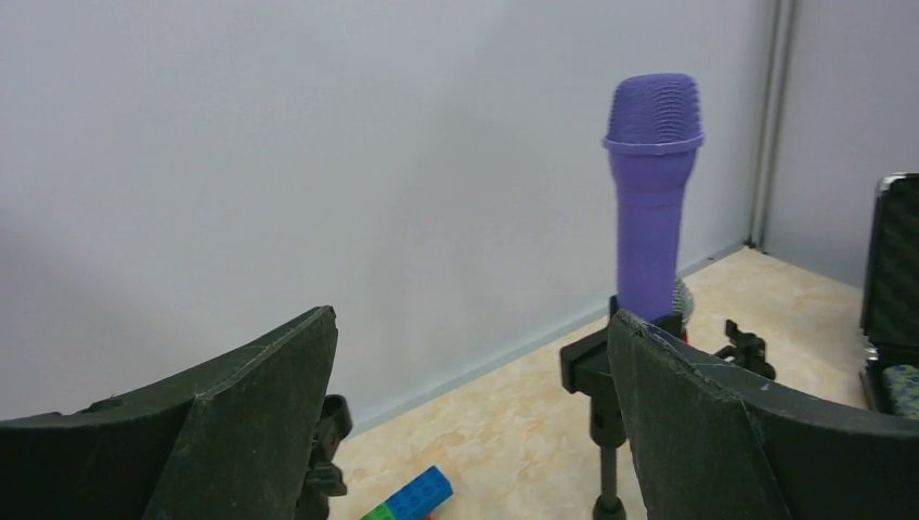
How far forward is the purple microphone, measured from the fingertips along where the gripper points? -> Only counting the approach direction, the purple microphone is forward of the fingertip plane by 112 mm.
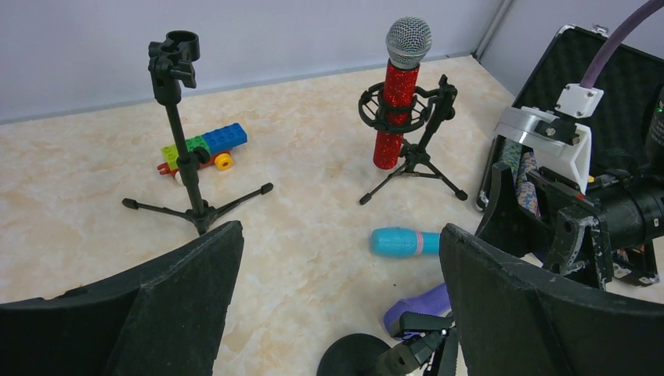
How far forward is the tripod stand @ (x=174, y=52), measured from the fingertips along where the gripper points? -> Only counting the approach direction, the tripod stand @ (x=174, y=52) is forward of the fingertip plane by 193 mm.
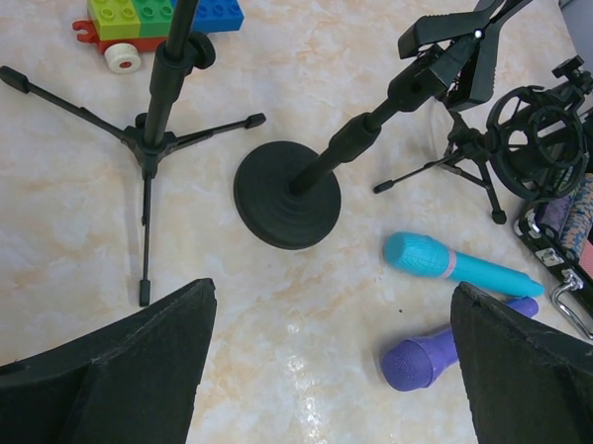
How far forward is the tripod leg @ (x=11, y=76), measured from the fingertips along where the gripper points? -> Only counting the approach direction, the tripod leg @ (x=11, y=76) is forward of the fingertip plane by 226 mm.
